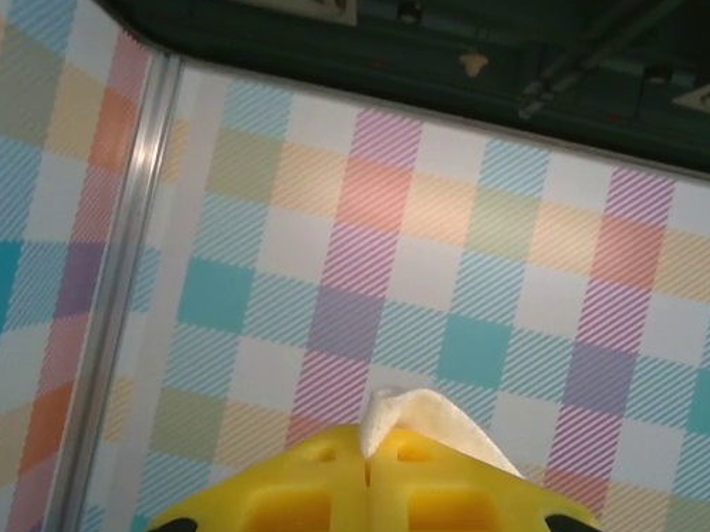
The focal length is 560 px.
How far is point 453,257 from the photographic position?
732 millimetres

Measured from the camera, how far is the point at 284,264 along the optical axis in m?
0.729

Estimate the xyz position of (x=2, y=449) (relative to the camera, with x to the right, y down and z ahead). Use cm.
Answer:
(-35.2, 18.2, 56.3)

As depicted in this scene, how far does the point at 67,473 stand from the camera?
0.712 metres

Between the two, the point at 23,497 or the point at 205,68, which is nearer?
the point at 23,497

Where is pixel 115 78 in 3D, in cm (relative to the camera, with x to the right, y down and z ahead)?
(-26.5, -20.7, 61.0)

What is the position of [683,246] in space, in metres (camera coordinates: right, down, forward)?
(0.441, -0.027, 0.735)

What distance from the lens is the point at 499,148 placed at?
725mm

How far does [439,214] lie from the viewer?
0.729 m

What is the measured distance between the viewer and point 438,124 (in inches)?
28.46

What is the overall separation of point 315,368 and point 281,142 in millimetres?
298

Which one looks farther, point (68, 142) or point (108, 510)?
point (108, 510)

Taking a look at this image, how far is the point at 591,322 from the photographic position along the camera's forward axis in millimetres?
738

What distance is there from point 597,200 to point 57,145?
638 mm

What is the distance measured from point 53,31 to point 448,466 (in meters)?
0.541

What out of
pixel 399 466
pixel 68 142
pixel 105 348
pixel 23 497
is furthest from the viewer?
pixel 105 348

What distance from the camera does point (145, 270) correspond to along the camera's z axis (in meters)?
0.727

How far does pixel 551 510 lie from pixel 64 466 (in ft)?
2.569

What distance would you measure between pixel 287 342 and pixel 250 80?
346mm

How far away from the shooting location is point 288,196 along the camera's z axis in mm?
725

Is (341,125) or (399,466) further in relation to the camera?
(341,125)

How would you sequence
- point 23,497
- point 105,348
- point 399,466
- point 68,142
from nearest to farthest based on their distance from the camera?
point 399,466, point 68,142, point 23,497, point 105,348

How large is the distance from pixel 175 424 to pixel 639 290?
0.640 meters
